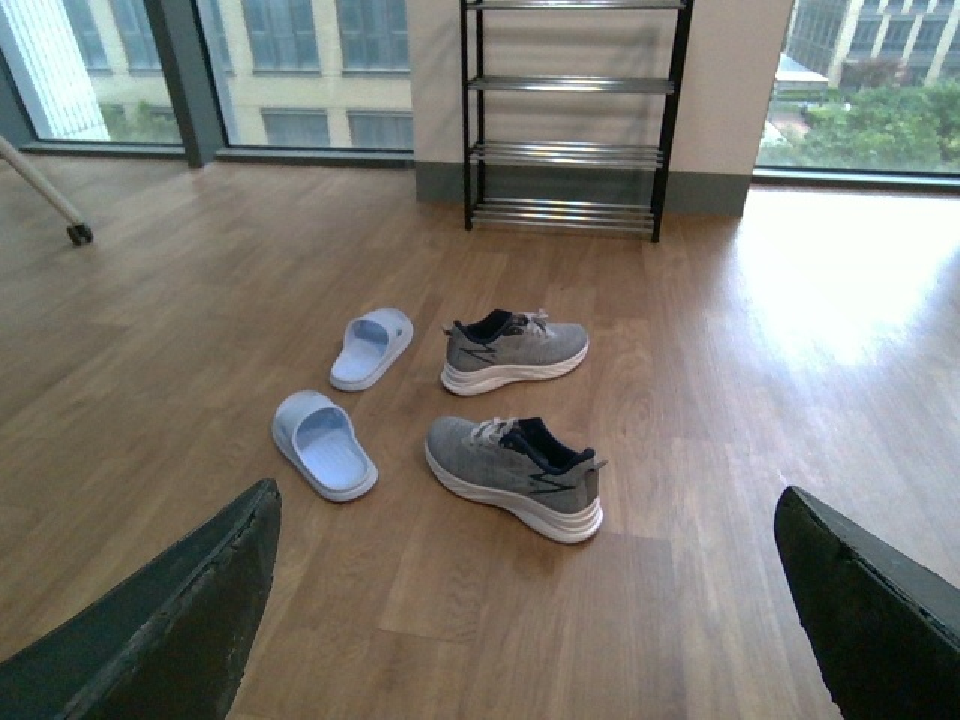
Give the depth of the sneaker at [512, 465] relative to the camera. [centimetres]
75.1 cm.

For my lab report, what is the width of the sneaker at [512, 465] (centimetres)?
11.9 cm.

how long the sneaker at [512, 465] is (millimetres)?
251 mm.

